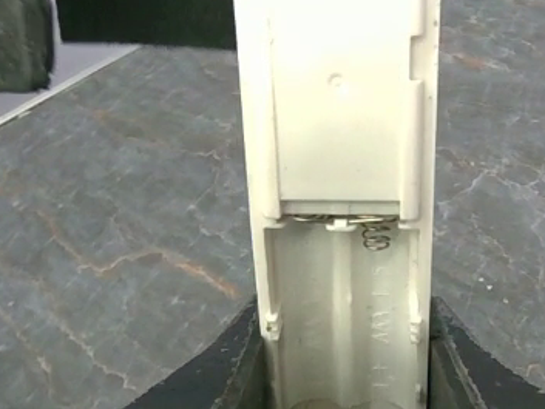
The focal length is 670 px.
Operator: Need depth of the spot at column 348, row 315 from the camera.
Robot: 113 millimeters
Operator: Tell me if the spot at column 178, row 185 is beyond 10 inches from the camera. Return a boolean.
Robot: true
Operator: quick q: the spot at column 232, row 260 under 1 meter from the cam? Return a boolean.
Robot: true
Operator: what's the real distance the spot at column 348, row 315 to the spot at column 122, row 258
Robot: 390 millimeters
